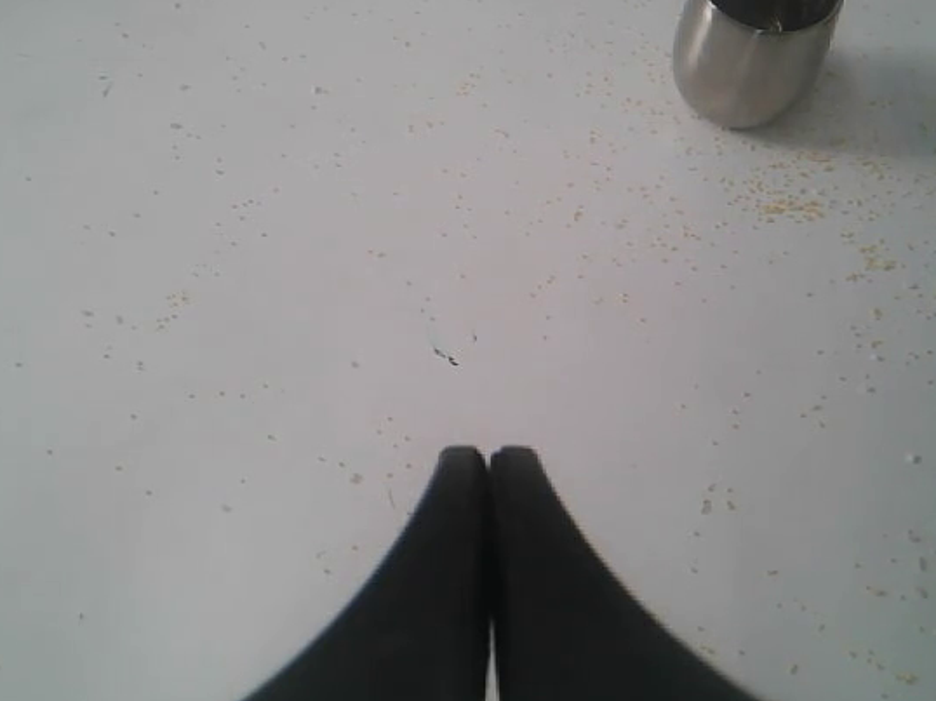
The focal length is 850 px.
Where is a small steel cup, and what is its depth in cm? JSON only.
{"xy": [752, 37], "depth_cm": 39.4}
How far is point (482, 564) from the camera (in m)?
0.089
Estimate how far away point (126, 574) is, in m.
0.355
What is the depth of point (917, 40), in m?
0.486
